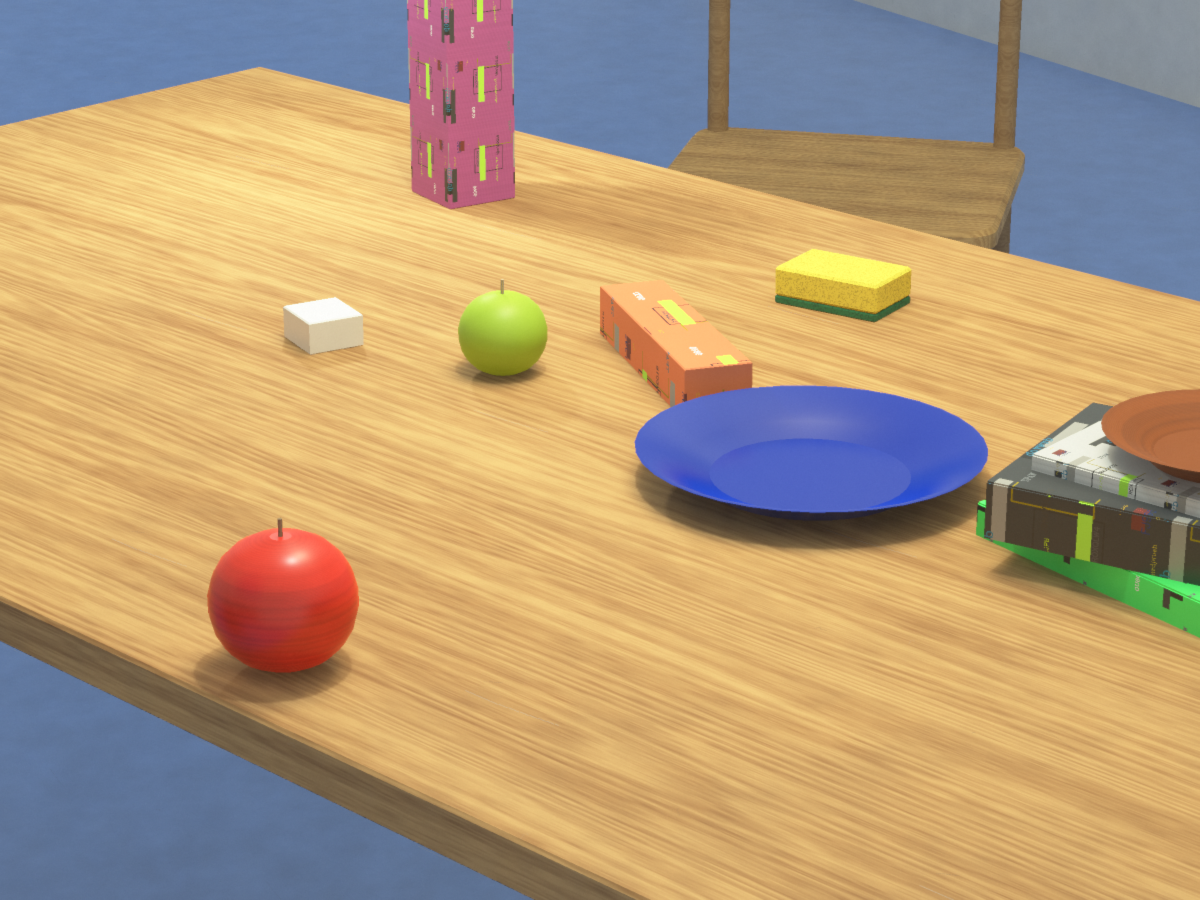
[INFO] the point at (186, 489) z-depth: 1.83 metres
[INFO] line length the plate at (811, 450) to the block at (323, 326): 0.39 metres
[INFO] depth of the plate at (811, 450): 1.88 metres
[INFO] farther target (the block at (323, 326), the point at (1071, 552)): The block at (323, 326)
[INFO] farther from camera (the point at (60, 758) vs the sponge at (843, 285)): The point at (60, 758)
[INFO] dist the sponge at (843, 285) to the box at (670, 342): 0.21 metres
